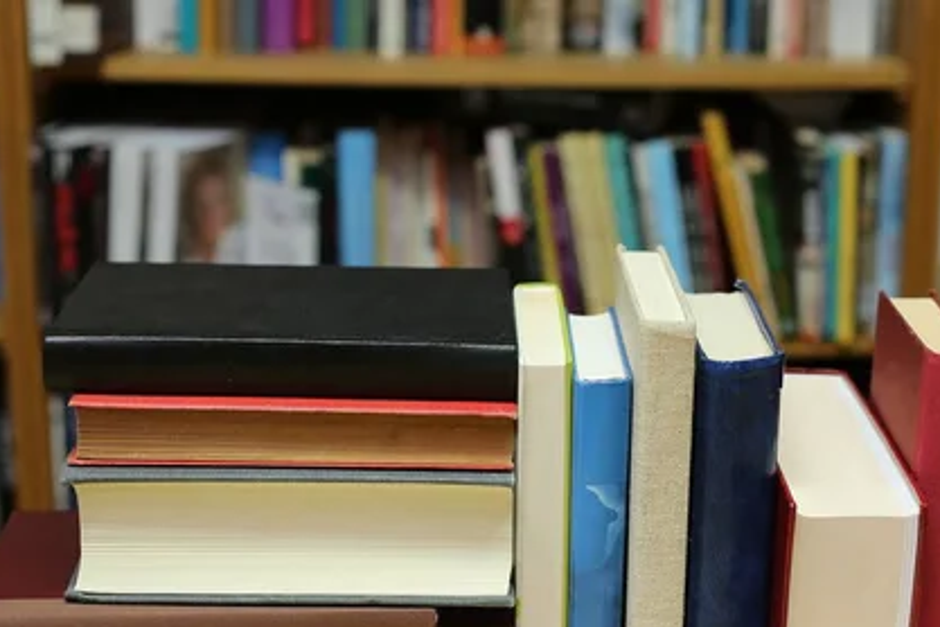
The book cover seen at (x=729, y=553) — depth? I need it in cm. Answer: The book cover seen at (x=729, y=553) appears at a camera distance of 118.9 cm.
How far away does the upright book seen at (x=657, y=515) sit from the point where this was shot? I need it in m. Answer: From the lens, the upright book seen at (x=657, y=515) is about 1.184 m away.
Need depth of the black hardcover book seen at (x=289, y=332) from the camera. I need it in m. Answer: The camera sees the black hardcover book seen at (x=289, y=332) at a depth of 1.174 m.
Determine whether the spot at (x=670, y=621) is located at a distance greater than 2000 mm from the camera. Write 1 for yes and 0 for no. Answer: 0
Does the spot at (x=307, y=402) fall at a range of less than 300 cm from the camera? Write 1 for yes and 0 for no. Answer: 1
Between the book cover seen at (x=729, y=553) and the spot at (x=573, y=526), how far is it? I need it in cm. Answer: Measured in 3D, the distance from the spot at (x=573, y=526) to the book cover seen at (x=729, y=553) is 7.6 cm.
